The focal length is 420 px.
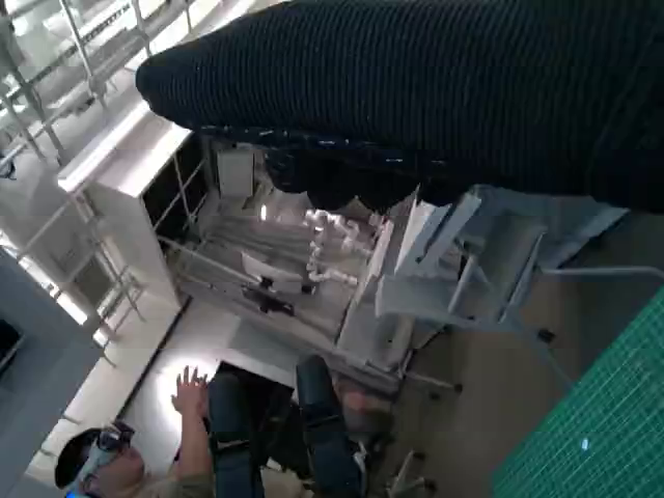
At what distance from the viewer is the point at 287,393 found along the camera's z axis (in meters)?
4.300

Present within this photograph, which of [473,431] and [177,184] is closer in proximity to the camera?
[473,431]

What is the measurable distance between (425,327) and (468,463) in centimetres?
148.4

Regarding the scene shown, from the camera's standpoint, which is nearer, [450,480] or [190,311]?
[450,480]

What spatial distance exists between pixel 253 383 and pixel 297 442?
5.686ft

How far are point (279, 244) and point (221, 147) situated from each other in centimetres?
129.7

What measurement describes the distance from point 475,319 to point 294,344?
330.4 centimetres

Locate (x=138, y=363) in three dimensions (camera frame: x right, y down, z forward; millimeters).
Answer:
(-1986, 1199, 4291)

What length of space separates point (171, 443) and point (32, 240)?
239.8 cm

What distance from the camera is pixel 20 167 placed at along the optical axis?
8.402 ft

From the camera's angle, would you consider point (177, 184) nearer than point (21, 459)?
No

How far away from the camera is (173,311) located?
15.107 feet

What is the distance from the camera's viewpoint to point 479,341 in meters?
2.770

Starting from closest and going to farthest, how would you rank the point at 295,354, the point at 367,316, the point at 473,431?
1. the point at 473,431
2. the point at 367,316
3. the point at 295,354

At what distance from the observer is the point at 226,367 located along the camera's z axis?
4454 millimetres

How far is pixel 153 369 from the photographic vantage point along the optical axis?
14.304 ft

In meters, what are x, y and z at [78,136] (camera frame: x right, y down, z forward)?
(-1.758, -0.773, 2.889)

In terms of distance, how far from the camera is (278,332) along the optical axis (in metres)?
4.568

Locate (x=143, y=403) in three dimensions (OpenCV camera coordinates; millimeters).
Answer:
(-1890, 1571, 4194)

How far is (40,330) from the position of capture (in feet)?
9.848

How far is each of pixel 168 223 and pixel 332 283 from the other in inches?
75.01

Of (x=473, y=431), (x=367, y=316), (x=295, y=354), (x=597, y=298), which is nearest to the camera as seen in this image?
(x=597, y=298)

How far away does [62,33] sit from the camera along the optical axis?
2804mm
